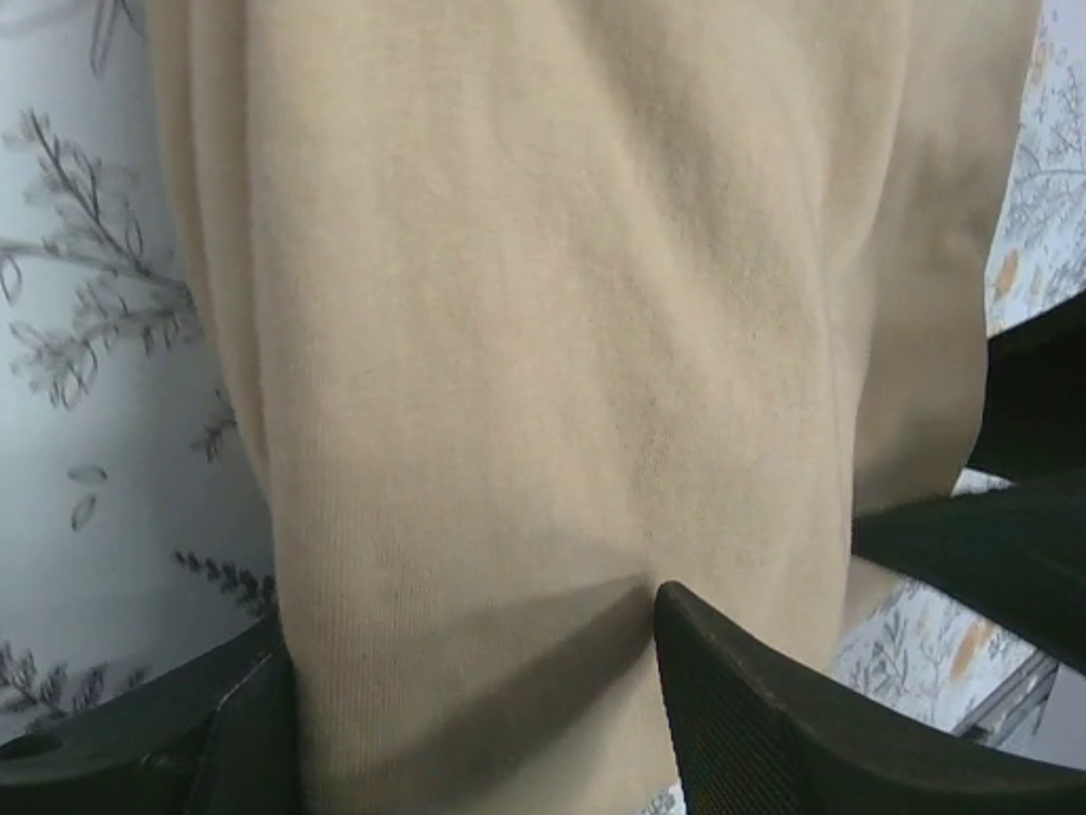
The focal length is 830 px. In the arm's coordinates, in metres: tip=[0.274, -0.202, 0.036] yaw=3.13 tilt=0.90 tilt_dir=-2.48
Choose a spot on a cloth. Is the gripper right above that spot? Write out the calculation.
Cloth: at (568, 299)
Spot straight below the gripper: (500, 597)
Gap right in the image ~ 0.005 m
Gap up in the image ~ 0.053 m
Image right, in the arm's axes = (cos(yaw), sin(yaw)) = (cos(3.13), sin(3.13)) = (-1.000, 0.012)
Image up, in the arm's axes = (-sin(yaw), cos(yaw)) = (-0.012, -1.000)
Move = gap right * image right + gap up * image up = 0.005 * (-1.000, 0.012) + 0.053 * (-0.012, -1.000) = (-0.006, -0.053) m
Goal = tip + move = (0.274, -0.202) + (-0.006, -0.053) = (0.268, -0.255) m
Length of the move = sqrt((-0.006)**2 + (-0.053)**2) = 0.053 m
Lined up (within 0.02 m)? 0.053 >= 0.02, so no
